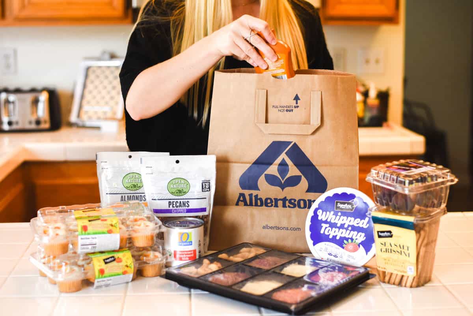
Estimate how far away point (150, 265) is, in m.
0.91
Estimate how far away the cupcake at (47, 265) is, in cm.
87.8
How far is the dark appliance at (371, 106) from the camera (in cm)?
264.6
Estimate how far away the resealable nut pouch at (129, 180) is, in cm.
104.0
